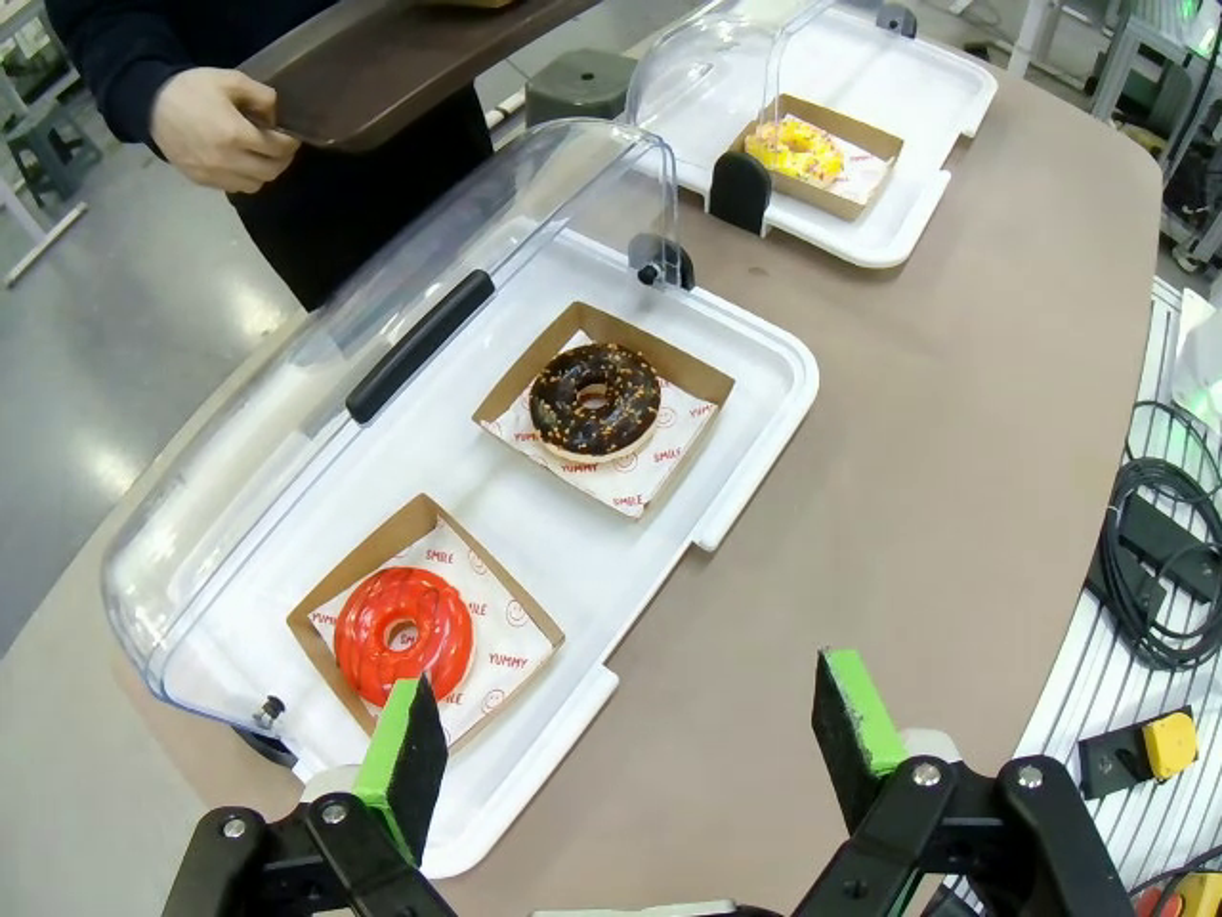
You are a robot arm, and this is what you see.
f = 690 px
With x set to the red donut at pixel (396, 597)'s center column, would img[:, :x] contain the chocolate donut at pixel (583, 430)'s center?
Answer: no
In a left-right flipped copy of this picture, which side would the red donut at pixel (396, 597) be on relative to the chocolate donut at pixel (583, 430), left or right?
Answer: right
Of the right or left border of the picture, which does the cardboard box at pixel (875, 142) sit nearer to?
Answer: right
